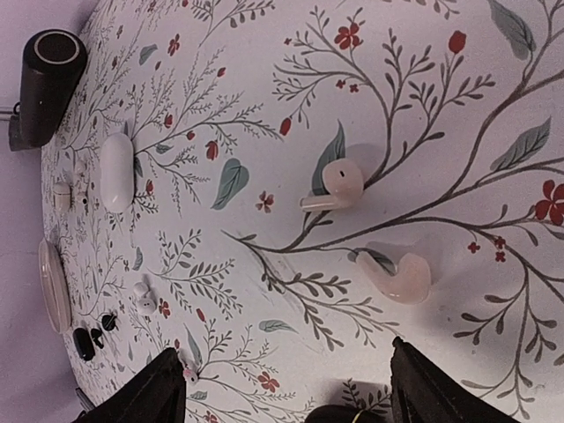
If this picture were projected onto a screen, which side would the black cylinder seen at [55, 57] be on for the audience in front: right or left?
=> left
If you ran a tape measure from the lens to each object, which of the black cylinder seen at [55, 57] or the white earbud seen at [341, 175] would give the smaller reading?
=> the white earbud
Suppose a person claims the white earbud seen at [341, 175] is farther from the lens than the black cylinder seen at [55, 57]. Is that person wrong or right?
=> wrong
If every pixel's x is replaced by image width minus x, does the black cylinder seen at [55, 57] then sit to the left or right of the white earbud seen at [341, 175]?
=> right
